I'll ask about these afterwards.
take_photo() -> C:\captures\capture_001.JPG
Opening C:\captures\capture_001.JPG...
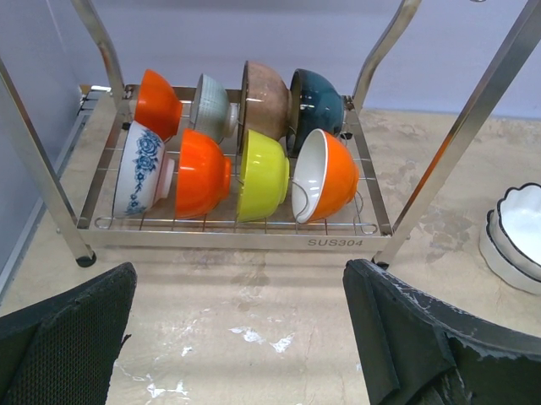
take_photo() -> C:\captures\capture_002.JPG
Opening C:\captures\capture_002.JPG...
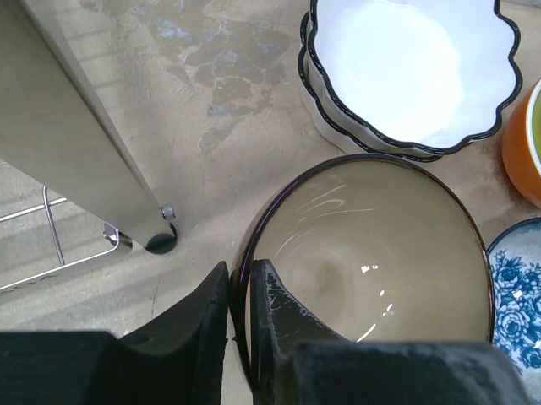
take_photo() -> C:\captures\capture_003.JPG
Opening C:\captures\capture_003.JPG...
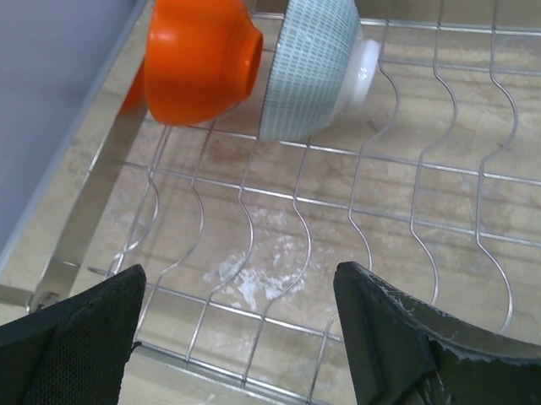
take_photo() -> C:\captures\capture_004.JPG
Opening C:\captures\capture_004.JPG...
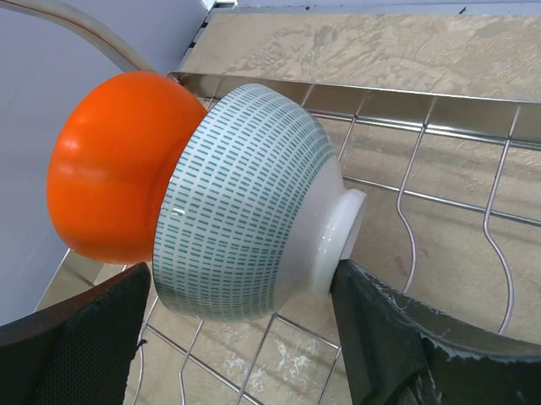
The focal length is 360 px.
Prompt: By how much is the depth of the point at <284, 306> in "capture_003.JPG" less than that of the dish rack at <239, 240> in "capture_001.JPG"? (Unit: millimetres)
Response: 150

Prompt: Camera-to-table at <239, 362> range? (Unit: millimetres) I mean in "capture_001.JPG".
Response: 394

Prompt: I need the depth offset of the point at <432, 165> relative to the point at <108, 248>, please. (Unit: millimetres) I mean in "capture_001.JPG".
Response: -119

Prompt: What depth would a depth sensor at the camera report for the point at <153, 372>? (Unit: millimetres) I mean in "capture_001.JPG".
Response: 380

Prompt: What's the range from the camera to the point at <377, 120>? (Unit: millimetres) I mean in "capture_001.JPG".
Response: 690

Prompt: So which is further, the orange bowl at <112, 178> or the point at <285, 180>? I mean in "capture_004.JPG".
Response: orange bowl at <112, 178>

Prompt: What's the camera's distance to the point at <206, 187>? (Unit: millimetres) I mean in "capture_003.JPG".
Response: 316

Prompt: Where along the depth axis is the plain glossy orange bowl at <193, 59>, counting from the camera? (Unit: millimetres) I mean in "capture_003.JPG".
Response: 215

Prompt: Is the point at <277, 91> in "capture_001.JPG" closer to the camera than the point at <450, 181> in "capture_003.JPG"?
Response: No.

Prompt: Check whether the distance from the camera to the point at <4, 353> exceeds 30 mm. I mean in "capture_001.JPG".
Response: Yes.

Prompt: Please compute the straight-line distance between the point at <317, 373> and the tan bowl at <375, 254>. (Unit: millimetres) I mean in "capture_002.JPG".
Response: 178

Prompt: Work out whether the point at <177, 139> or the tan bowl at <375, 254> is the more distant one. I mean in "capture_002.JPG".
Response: point at <177, 139>

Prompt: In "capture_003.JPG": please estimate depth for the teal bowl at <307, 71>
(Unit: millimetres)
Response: 195

